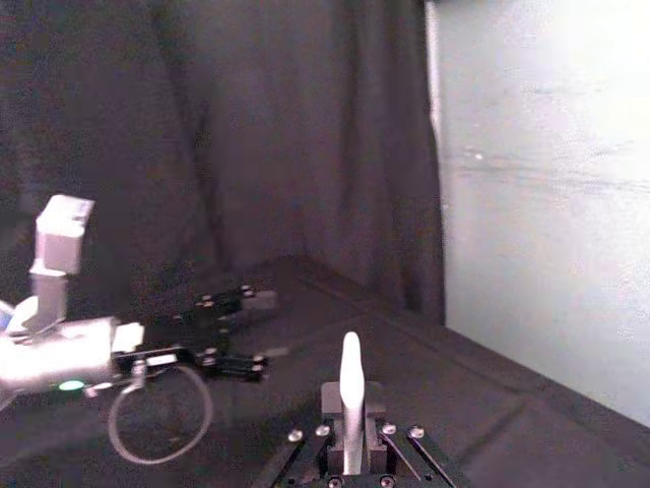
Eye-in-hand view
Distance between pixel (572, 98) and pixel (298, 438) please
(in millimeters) ~669 millimeters
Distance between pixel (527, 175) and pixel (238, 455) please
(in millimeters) ~626 millimeters
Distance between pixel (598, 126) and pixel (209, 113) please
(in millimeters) ~624 millimeters
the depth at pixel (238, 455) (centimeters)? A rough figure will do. ~40 centimeters
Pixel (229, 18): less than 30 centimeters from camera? No
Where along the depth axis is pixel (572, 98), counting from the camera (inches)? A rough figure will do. ~23 inches
